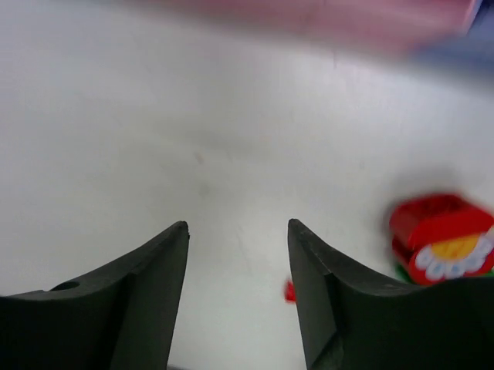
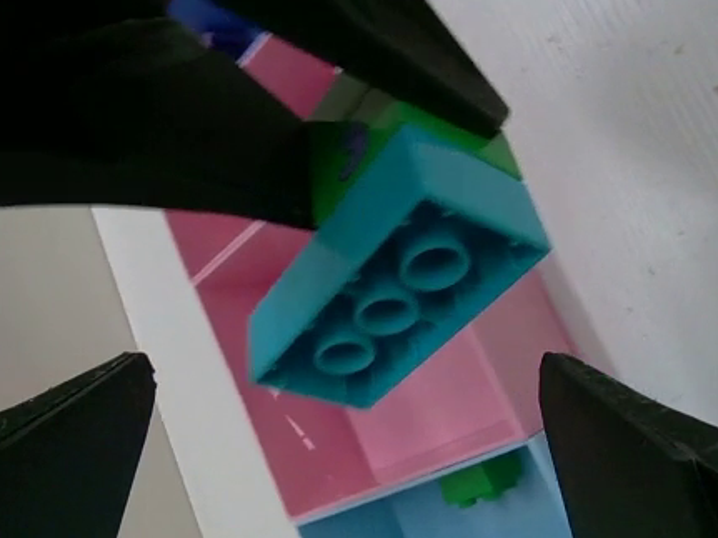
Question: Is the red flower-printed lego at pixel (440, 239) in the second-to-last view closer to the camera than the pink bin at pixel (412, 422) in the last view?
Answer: yep

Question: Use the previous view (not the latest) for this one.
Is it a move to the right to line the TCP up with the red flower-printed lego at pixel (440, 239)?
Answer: yep

